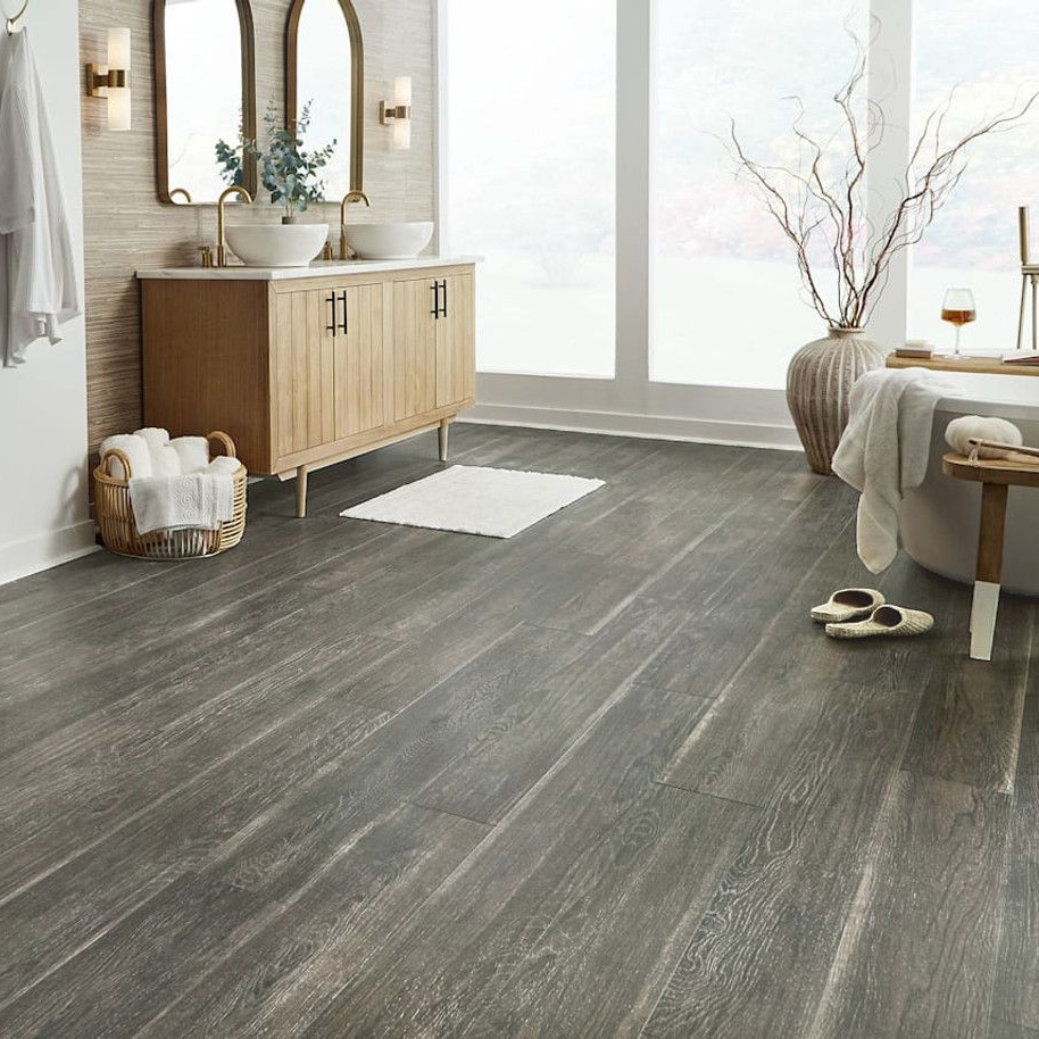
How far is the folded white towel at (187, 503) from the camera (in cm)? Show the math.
Edges: (130, 505), (234, 499)
Physical size across the line of sight ≈ 33.3 cm
Size in the image = √((234 - 130)² + (505 - 499)²) = 104 px
Focal length ≈ 1350 px
Distance = focal length · physical size / size in the image = 1350 · 33.3 / 104 = 432.3 cm
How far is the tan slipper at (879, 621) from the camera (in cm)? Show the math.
Edges: (825, 625), (934, 619)
Physical size across the line of sight ≈ 28.3 cm
Size in the image = √((934 - 825)² + (625 - 619)²) = 109 px
Distance = focal length · physical size / size in the image = 1350 · 28.3 / 109 = 350.5 cm
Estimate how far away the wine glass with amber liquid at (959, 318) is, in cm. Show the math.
Edges: (957, 287), (957, 355)
Physical size across the line of sight ≈ 23.2 cm
Size in the image = 355 - 287 = 68 px
Distance = focal length · physical size / size in the image = 1350 · 23.2 / 68 = 460.6 cm
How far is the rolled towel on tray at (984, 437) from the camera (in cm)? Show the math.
Edges: (944, 435), (1022, 438)
Physical size across the line of sight ≈ 19.9 cm
Size in the image = √((1022 - 944)² + (438 - 435)²) = 78 px
Distance = focal length · physical size / size in the image = 1350 · 19.9 / 78 = 344.4 cm
